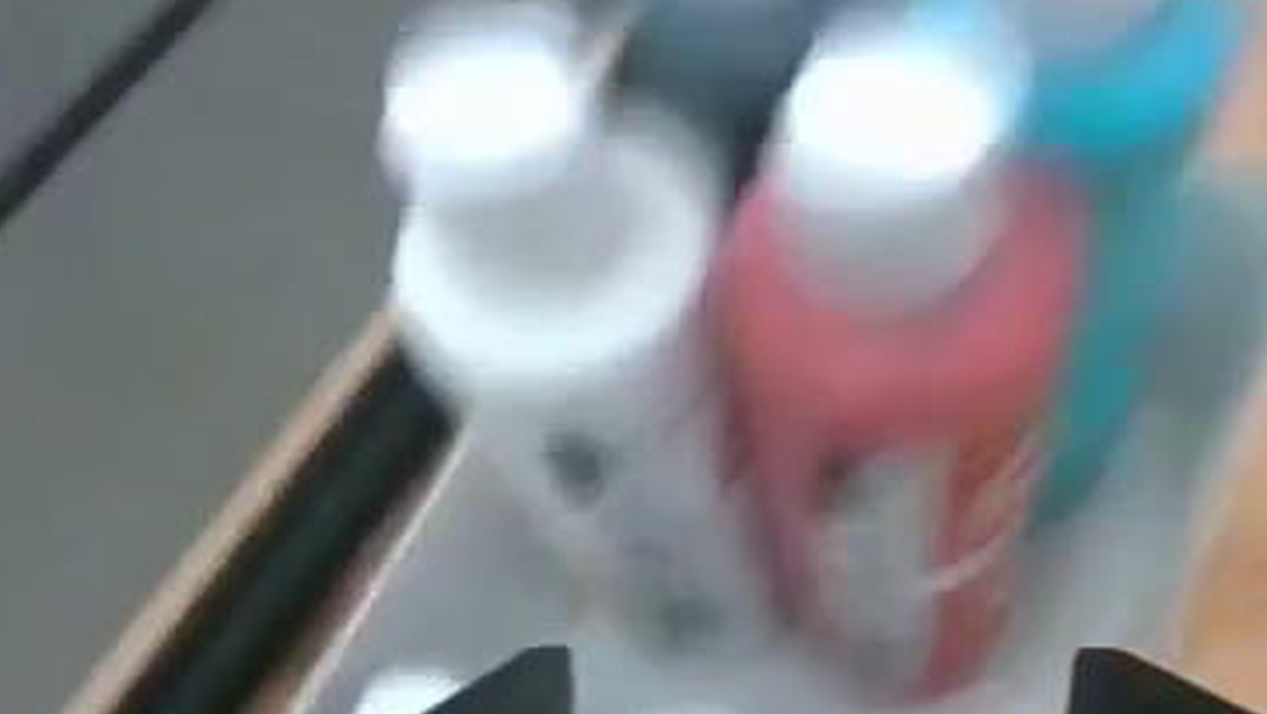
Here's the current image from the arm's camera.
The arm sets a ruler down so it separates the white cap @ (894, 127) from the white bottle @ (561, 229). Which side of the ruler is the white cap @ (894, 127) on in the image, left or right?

Right

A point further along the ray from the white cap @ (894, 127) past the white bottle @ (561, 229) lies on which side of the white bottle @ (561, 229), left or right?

Left

